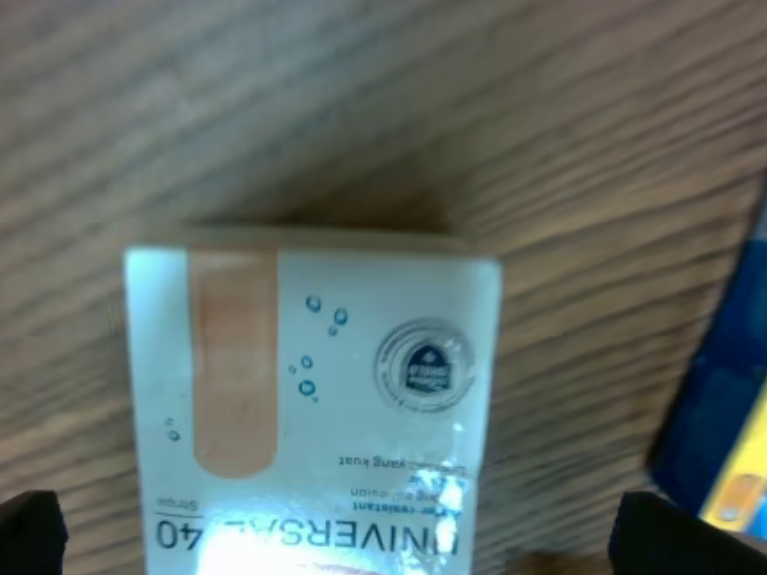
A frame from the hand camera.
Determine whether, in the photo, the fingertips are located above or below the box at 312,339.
below
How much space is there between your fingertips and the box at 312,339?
approx. 0.042 metres
